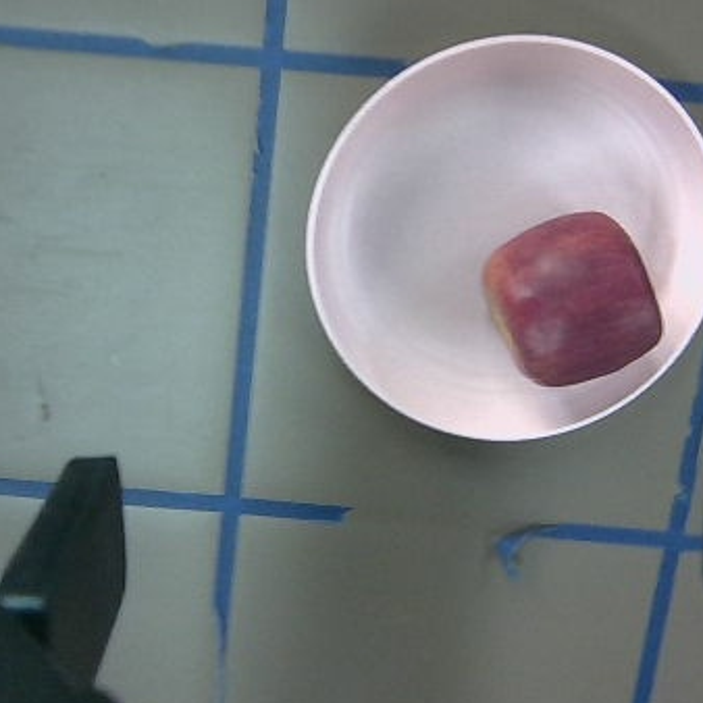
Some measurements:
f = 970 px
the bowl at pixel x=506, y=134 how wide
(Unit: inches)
6.8
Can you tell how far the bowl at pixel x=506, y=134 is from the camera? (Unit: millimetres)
412
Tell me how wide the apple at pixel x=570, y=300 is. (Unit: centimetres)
6.4
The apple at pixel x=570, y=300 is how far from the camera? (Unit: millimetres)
395
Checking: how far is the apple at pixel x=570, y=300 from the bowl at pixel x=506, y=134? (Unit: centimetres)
7.5
